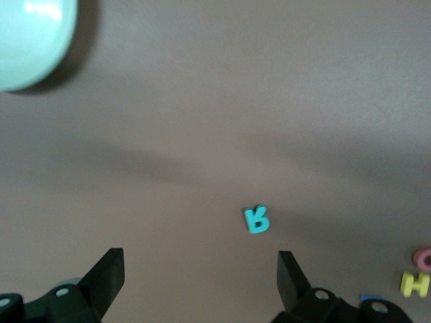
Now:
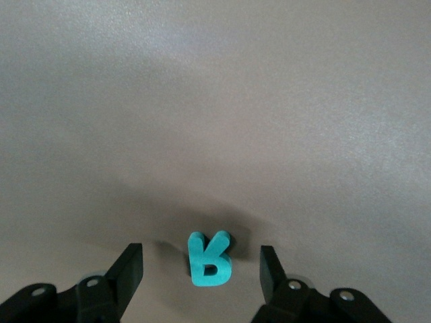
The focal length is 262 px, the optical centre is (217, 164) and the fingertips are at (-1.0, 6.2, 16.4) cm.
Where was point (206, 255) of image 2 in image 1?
[255, 218]
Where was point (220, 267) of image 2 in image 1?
[263, 222]
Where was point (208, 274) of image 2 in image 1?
[257, 226]
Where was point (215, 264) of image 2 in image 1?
[260, 221]
